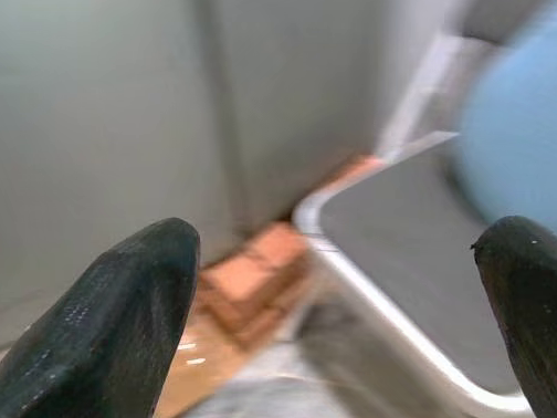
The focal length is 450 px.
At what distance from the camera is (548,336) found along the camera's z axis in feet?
0.240

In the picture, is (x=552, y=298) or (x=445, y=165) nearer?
(x=552, y=298)

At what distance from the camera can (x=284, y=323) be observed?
3.057ft

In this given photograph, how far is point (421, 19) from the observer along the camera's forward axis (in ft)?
2.786

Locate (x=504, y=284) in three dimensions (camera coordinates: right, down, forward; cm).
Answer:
(4.5, 1.5, 8.8)

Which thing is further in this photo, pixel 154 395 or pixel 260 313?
pixel 260 313

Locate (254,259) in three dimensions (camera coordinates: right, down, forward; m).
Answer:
(-0.044, 0.095, 0.856)

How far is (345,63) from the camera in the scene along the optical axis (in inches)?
32.85

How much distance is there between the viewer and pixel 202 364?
3.004ft

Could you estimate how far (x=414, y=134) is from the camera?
767 mm

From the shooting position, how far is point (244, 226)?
2.794 feet

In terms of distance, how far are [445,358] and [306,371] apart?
465 mm

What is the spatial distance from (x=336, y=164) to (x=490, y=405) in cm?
59.9

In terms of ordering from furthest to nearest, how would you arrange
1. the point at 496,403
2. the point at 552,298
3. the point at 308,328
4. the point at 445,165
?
the point at 308,328 > the point at 445,165 > the point at 496,403 > the point at 552,298

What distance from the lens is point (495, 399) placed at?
45.1 centimetres

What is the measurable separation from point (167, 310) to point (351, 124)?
885 millimetres

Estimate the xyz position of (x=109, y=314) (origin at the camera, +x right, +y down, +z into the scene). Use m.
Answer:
(-0.024, 0.015, 0.065)

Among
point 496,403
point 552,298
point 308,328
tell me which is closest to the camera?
point 552,298

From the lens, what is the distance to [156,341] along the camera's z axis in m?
0.080

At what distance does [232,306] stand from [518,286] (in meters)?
0.786

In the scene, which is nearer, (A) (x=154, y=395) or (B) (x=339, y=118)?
(A) (x=154, y=395)

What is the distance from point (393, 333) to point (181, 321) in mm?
471

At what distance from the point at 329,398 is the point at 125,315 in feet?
2.883
